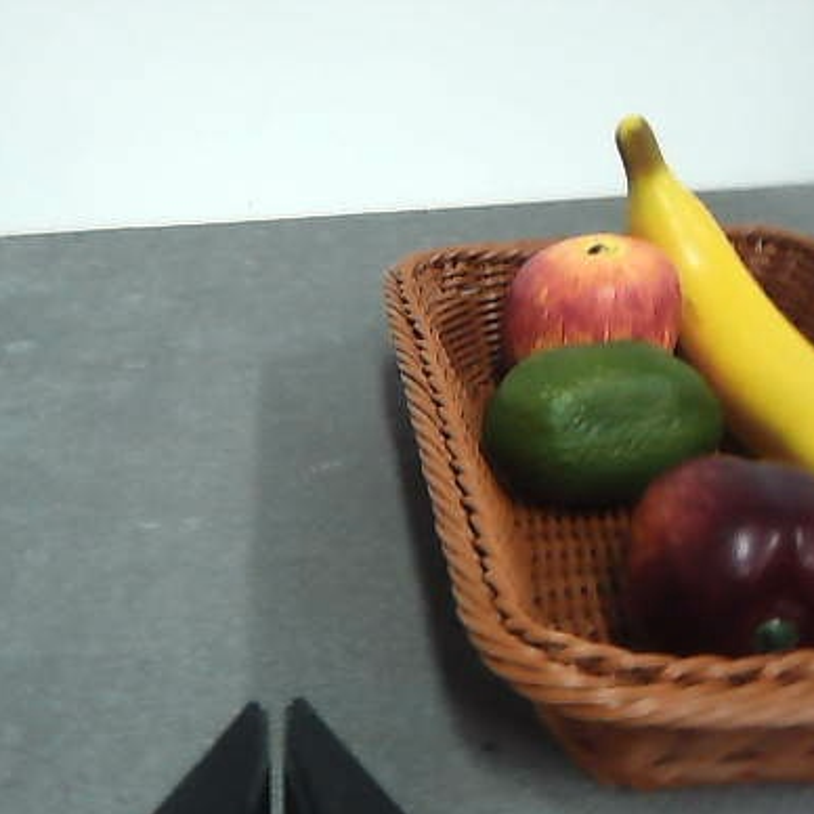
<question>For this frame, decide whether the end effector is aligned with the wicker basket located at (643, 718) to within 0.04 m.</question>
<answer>no</answer>
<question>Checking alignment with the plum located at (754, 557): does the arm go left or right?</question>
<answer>right</answer>
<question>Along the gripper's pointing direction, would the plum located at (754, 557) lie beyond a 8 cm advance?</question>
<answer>yes</answer>
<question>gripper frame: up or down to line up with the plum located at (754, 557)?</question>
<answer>down</answer>
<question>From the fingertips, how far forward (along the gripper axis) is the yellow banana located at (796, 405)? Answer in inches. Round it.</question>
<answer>8</answer>
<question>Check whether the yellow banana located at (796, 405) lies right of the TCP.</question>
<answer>yes</answer>
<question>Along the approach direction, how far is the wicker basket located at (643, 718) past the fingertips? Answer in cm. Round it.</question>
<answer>7</answer>
